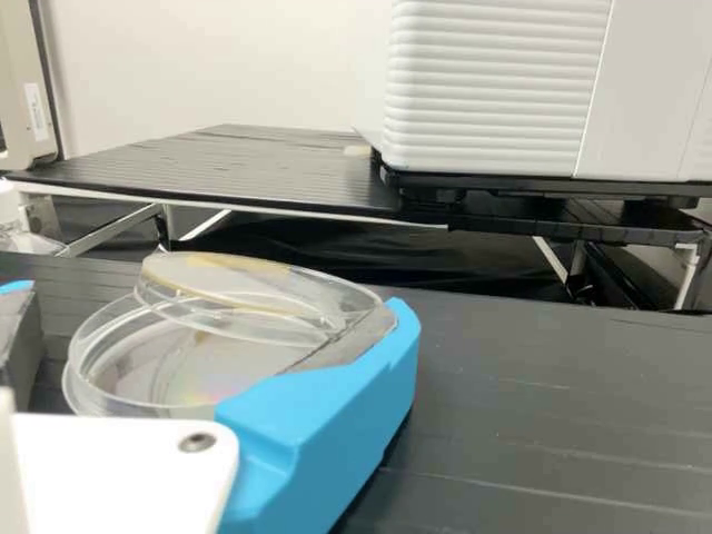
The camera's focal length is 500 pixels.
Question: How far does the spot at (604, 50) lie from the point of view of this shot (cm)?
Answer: 31.1

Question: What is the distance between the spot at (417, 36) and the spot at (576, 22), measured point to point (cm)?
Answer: 9.6

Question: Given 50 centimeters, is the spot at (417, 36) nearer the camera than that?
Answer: Yes

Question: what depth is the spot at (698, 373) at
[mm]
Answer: 184

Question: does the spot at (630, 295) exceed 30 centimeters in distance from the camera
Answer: Yes

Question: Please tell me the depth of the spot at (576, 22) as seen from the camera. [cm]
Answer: 30.4

